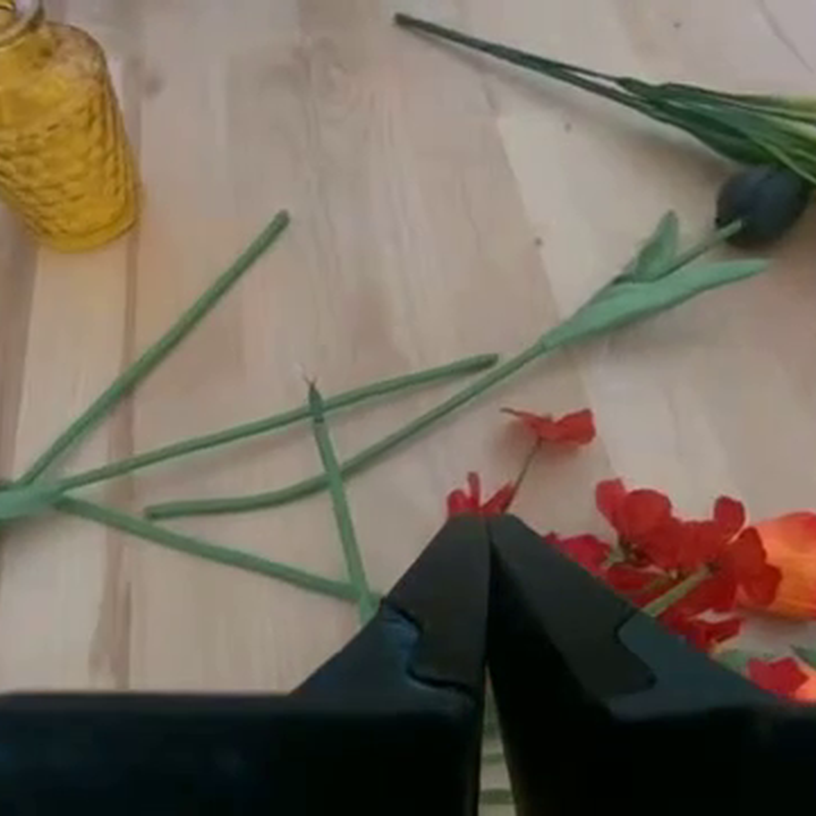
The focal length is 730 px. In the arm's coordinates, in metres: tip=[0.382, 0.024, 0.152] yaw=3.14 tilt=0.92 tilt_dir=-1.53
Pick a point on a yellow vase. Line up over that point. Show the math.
Yellow vase: at (19, 98)
Where the gripper would land: (477, 717)
Gap right in the image ≈ -0.170 m
Gap up in the image ≈ 0.210 m
Image right, in the arm's axes = (cos(yaw), sin(yaw)) = (cos(3.14), sin(3.14)) = (-1.000, 0.002)
Image up, in the arm's axes = (-sin(yaw), cos(yaw)) = (-0.002, -1.000)
Move = gap right × image right + gap up × image up = -0.170 × (-1.000, 0.002) + 0.210 × (-0.002, -1.000) = (0.170, -0.210) m
Goal = tip + move = (0.382, 0.024) + (0.170, -0.210) = (0.552, -0.186) m
Distance to move = √(0.170² + (-0.210)²) = 0.270 m
Lined up before moving (within 0.02 m)? 0.270 ≥ 0.02, so no
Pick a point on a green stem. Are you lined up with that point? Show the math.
Green stem: at (275, 497)
Where the gripper would land: (477, 717)
Gap right in the image ≈ -0.074 m
Gap up in the image ≈ 0.079 m
Image right, in the arm's axes = (cos(yaw), sin(yaw)) = (cos(3.14), sin(3.14)) = (-1.000, 0.002)
Image up, in the arm's axes = (-sin(yaw), cos(yaw)) = (-0.002, -1.000)
Move = gap right × image right + gap up × image up = -0.074 × (-1.000, 0.002) + 0.079 × (-0.002, -1.000) = (0.074, -0.079) m
Goal = tip + move = (0.382, 0.024) + (0.074, -0.079) = (0.456, -0.055) m
Distance to move = √(0.074² + (-0.079)²) = 0.108 m
Lined up (within 0.02 m)? 0.108 ≥ 0.02, so no
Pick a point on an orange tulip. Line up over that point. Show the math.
Orange tulip: at (805, 545)
Where the gripper would land: (477, 717)
Gap right in the image ≈ 0.110 m
Gap up in the image ≈ 0.048 m
Image right, in the arm's axes = (cos(yaw), sin(yaw)) = (cos(3.14), sin(3.14)) = (-1.000, 0.002)
Image up, in the arm's axes = (-sin(yaw), cos(yaw)) = (-0.002, -1.000)
Move = gap right × image right + gap up × image up = 0.110 × (-1.000, 0.002) + 0.048 × (-0.002, -1.000) = (-0.110, -0.048) m
Goal = tip + move = (0.382, 0.024) + (-0.110, -0.048) = (0.272, -0.024) m
Distance to move = √((-0.110)² + (-0.048)²) = 0.120 m
Lined up before moving (within 0.02 m)? 0.120 ≥ 0.02, so no
